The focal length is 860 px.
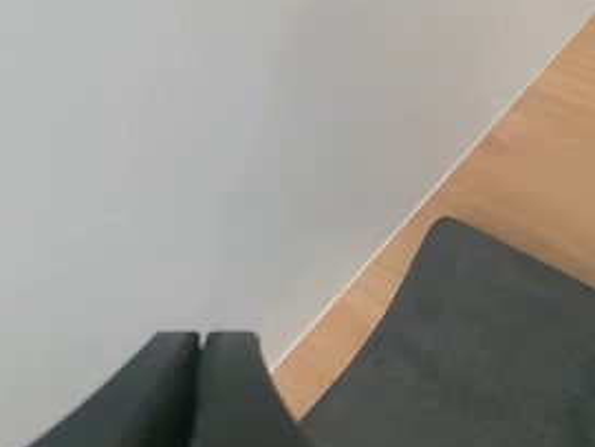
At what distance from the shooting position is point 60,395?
0.42m

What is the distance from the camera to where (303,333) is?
0.52 meters

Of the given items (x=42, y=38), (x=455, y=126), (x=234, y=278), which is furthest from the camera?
(x=455, y=126)

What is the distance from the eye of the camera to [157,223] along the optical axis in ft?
1.31

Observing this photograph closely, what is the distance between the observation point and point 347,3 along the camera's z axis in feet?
1.33

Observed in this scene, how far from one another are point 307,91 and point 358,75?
0.03 metres

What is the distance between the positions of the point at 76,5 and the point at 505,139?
305 mm

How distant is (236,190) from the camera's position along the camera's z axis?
422mm

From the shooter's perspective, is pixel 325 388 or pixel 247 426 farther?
pixel 325 388

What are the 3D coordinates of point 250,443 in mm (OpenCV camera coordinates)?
(-5, 22, 87)

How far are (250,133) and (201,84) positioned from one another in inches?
1.70

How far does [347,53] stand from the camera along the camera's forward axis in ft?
1.39

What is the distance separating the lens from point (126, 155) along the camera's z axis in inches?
14.43

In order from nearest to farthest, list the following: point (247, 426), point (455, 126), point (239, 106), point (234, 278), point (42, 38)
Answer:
point (247, 426) < point (42, 38) < point (239, 106) < point (234, 278) < point (455, 126)

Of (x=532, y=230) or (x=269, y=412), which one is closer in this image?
(x=269, y=412)

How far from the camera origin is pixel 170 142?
1.243 feet

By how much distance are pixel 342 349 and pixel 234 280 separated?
0.09 metres

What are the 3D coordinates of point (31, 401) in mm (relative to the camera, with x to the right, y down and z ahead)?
(-124, 83, 407)

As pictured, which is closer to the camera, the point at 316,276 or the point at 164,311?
the point at 164,311

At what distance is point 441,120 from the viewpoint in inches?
19.77

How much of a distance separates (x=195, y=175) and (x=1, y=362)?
0.12 metres

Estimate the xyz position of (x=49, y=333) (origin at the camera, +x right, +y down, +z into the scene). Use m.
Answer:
(-0.112, 0.049, 0.391)

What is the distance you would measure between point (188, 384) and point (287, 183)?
0.34 metres
